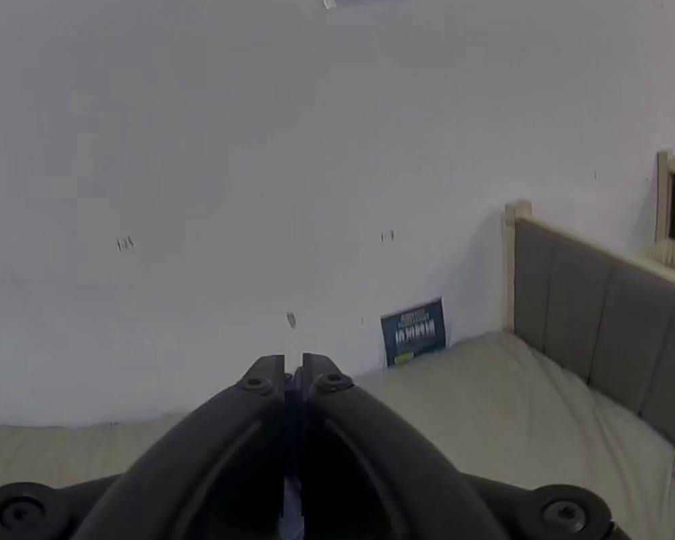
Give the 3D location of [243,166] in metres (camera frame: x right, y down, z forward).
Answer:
(-0.206, -0.225, 0.800)

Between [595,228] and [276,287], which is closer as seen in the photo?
[276,287]

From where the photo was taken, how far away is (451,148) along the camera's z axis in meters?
0.898

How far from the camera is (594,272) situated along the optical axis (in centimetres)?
65.3

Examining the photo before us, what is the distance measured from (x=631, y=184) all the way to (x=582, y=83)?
1.443 feet

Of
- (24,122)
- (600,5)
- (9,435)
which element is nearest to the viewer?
(24,122)

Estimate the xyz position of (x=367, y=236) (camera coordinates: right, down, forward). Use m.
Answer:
(0.074, -0.079, 0.923)

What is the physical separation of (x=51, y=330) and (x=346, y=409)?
1.055 meters

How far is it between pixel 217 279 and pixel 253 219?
6.65 inches

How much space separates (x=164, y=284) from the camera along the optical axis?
33.38 inches

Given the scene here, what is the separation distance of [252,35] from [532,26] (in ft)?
2.547

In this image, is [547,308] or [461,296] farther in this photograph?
[461,296]

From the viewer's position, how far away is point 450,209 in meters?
0.951

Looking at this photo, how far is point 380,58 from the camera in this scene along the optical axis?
0.784 meters

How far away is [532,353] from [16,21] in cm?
148.9

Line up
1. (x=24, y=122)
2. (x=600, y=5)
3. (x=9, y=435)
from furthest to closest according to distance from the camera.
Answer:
1. (x=600, y=5)
2. (x=9, y=435)
3. (x=24, y=122)

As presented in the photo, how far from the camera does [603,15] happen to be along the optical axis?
875mm

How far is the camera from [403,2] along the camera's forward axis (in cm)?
74.9

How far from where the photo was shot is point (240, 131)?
0.772 meters

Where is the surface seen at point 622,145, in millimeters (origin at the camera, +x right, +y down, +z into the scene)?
(996, -367, 1045)

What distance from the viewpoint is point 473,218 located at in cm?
97.8

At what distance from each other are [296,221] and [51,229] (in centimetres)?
59.8

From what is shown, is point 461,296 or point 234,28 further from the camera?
point 461,296
